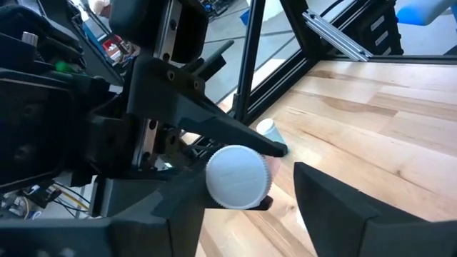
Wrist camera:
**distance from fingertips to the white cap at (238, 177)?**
about 21mm

